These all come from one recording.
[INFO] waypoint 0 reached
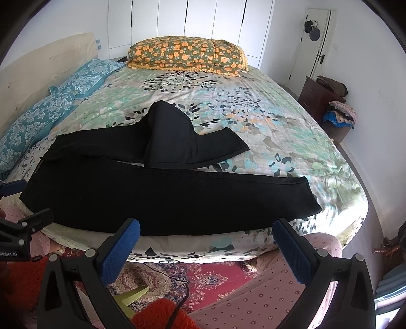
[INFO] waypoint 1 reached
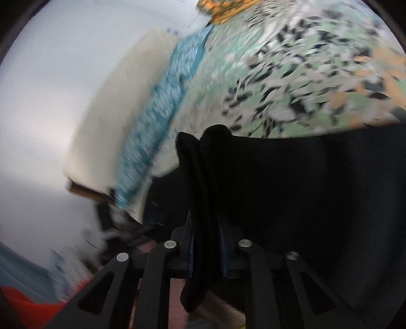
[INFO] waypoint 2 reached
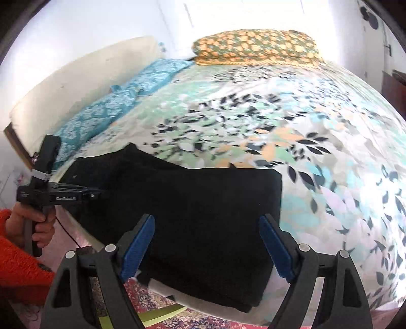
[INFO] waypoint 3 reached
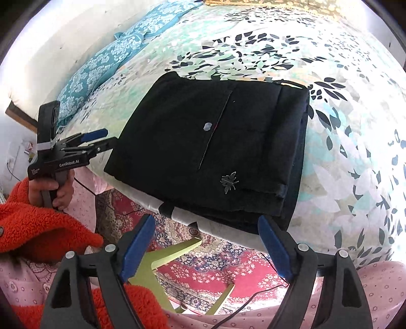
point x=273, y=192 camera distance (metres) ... 0.13
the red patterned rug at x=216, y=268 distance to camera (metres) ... 0.56
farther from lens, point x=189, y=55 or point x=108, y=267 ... point x=189, y=55
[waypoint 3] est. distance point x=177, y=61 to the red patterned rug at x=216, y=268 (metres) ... 0.79
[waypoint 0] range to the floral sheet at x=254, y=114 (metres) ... 0.64
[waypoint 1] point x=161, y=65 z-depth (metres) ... 1.03
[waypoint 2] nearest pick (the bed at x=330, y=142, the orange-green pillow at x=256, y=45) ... bed
